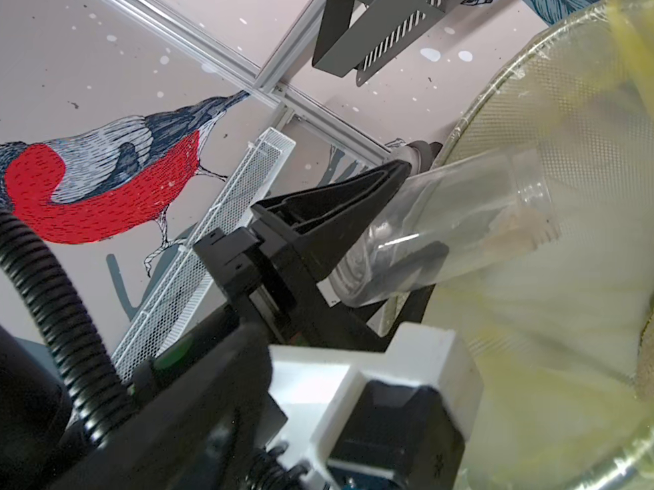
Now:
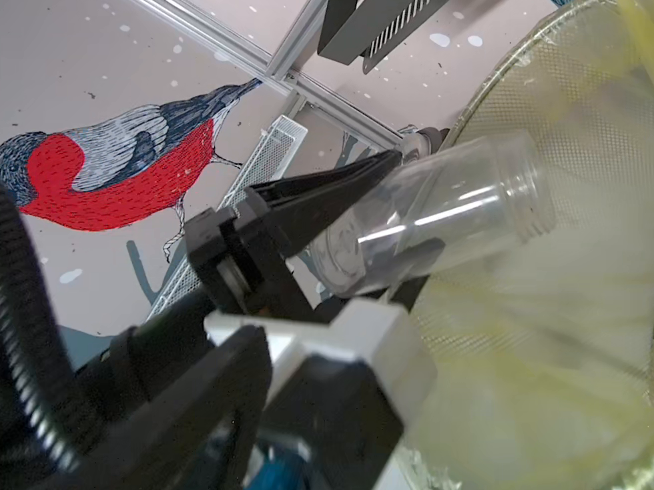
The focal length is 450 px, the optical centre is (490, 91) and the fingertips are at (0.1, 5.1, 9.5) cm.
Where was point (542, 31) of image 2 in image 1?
[536, 46]
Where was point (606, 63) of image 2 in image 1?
[597, 77]
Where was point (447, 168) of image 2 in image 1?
[459, 180]
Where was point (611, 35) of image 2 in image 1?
[602, 50]
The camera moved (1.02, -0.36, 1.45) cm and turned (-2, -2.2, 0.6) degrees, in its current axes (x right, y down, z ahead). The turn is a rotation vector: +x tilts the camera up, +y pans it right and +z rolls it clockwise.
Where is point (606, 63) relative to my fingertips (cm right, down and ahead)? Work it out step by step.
In image 1: (597, 77)
Lens distortion: small
Without the rotation = (597, 77) rotated by (2, 2.2, -0.6) degrees = (615, 60)
Shift in x = 615 - 606 = 9 px, too small to triangulate
Depth ≈ 32.2 cm
Right of the camera = (x - centre x) * depth / focal length = (606 - 490) * 32.2 / 450 = 8.3 cm
Down from the camera = (y - centre y) * depth / focal length = (63 - 91) * 32.2 / 450 = -2.0 cm
From the fingertips = (right, down, depth) - fingertips = (8.3, -2.0, 32.2) - (0.1, 5.1, 9.5) = (8.2, -7.1, 22.7) cm
Between the fingers? no
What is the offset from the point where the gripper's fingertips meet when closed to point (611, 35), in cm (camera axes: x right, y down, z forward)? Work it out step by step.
In image 1: (602, 50)
Lens distortion: small
Without the rotation = (602, 50) rotated by (2, 2.2, -0.6) degrees = (620, 32)
Shift in x = 620 - 611 = 9 px, too small to triangulate
Depth ≈ 30.1 cm
Right of the camera ≈ 8.1 cm
Down from the camera ≈ -3.5 cm
From the fingertips = (right, down, depth) - fingertips = (8.1, -3.5, 30.1) - (0.1, 5.1, 9.5) = (8.0, -8.6, 20.6) cm
Between the fingers? no
